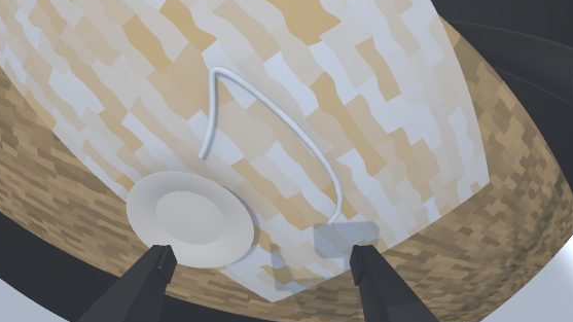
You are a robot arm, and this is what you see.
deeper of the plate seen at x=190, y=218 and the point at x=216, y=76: plate seen at x=190, y=218
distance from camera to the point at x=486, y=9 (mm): 799
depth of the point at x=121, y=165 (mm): 248
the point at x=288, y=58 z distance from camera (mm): 204
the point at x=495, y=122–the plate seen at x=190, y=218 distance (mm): 387
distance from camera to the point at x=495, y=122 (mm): 241
